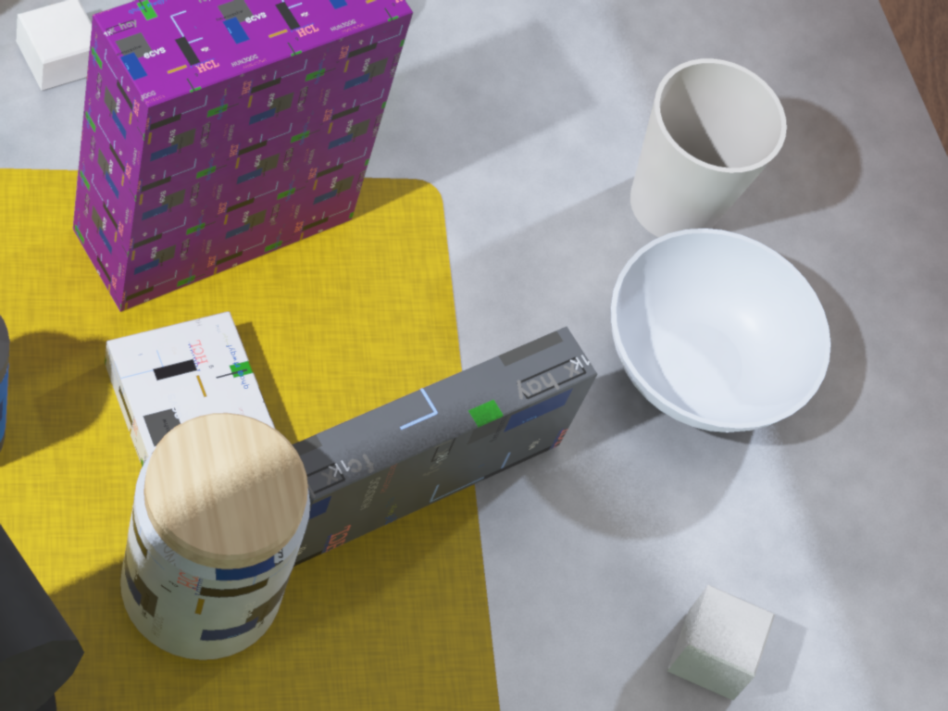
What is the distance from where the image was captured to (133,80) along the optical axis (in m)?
1.116

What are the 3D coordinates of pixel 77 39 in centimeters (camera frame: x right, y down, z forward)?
(-24.0, -19.2, 134.0)

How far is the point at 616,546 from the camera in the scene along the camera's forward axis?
1285 millimetres

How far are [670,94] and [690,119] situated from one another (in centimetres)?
3.8

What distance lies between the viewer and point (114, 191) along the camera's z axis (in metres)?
1.211

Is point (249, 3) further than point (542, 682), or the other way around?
point (542, 682)

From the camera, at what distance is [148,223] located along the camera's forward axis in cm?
121.5

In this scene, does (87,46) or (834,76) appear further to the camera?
(834,76)

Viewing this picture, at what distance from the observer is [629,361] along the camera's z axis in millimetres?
1290

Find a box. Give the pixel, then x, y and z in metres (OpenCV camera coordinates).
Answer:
(181,378), at (-0.165, 0.013, 1.248)

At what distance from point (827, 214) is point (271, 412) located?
15.66 inches

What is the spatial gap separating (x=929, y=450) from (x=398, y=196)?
1.189 feet

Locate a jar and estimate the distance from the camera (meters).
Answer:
[214, 535], 1.088 meters

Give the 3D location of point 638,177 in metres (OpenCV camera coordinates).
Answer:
(0.102, -0.111, 1.376)

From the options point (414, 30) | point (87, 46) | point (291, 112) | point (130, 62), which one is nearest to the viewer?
point (130, 62)

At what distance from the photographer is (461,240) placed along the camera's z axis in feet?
4.476

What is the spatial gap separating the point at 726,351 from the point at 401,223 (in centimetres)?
21.5

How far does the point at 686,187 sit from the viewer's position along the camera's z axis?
1.331 m

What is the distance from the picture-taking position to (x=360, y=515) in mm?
1220
